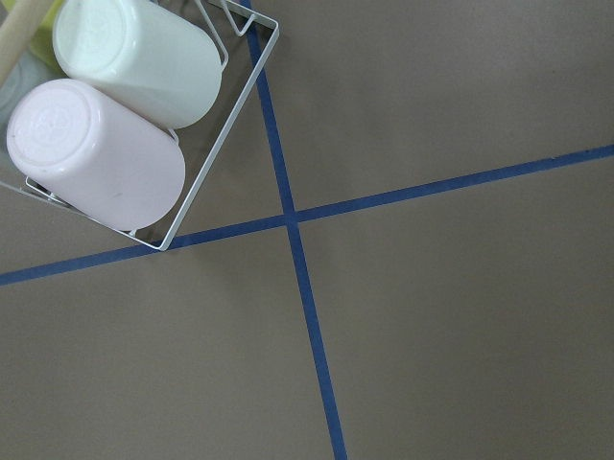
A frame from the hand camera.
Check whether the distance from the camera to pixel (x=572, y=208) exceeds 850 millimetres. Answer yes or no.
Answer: no
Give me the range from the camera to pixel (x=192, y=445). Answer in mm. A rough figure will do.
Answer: 360
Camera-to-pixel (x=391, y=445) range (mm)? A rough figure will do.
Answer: 359
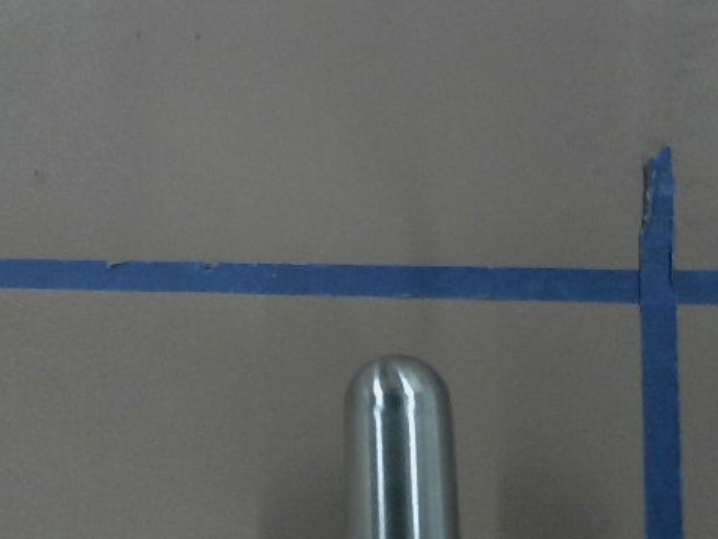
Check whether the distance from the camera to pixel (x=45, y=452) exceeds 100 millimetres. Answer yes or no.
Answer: yes
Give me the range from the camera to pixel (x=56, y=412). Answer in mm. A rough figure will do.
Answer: 220
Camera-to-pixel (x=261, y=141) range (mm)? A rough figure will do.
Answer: 222
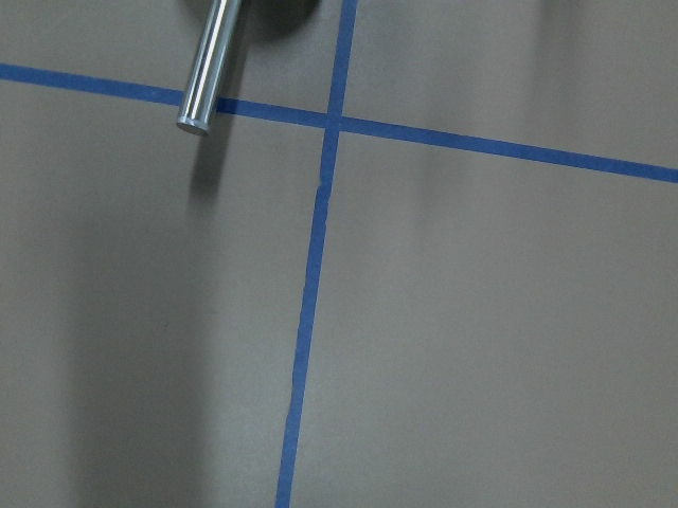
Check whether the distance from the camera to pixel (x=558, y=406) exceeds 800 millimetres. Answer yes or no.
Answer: no
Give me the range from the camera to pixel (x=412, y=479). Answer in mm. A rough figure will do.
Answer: 350
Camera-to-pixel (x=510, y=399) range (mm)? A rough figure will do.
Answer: 354
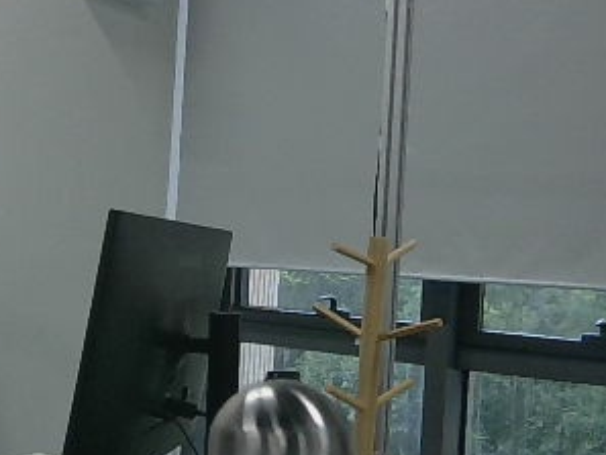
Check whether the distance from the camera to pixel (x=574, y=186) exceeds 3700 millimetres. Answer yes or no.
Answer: no
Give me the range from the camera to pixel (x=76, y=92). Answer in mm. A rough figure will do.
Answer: 2683
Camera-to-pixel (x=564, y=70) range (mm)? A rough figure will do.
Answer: 2530
